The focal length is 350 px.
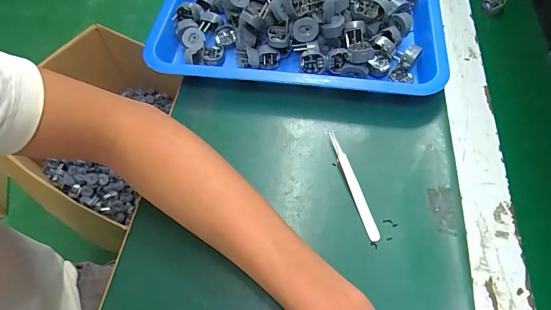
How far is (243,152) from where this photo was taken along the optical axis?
13.94 inches

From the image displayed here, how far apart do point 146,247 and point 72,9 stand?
182.9 centimetres

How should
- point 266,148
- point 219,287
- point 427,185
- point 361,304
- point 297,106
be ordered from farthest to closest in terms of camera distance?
point 297,106 → point 266,148 → point 427,185 → point 219,287 → point 361,304

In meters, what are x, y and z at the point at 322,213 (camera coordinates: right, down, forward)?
(0.043, 0.053, 0.320)

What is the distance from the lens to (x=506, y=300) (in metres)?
0.279

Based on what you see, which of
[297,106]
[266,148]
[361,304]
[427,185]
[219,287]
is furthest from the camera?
[297,106]

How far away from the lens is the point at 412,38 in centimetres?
40.6

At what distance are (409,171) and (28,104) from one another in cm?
31.5

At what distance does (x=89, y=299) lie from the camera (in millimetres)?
470

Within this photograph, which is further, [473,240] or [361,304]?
[473,240]

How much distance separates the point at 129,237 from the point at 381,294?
0.720ft

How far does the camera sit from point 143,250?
30.6 cm

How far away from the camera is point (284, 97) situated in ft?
1.302

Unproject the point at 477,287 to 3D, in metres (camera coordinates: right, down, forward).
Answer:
(0.163, 0.107, 0.284)

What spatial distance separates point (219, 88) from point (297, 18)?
118 millimetres

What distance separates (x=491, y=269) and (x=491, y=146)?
0.405 ft

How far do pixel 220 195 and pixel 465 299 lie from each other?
8.36 inches

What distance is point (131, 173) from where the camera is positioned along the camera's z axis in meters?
0.286

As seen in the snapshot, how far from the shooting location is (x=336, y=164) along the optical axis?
344 mm

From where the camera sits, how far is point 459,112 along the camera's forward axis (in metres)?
0.371

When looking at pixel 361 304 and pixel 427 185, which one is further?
pixel 427 185

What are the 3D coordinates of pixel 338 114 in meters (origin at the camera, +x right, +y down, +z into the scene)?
(0.069, -0.045, 0.385)
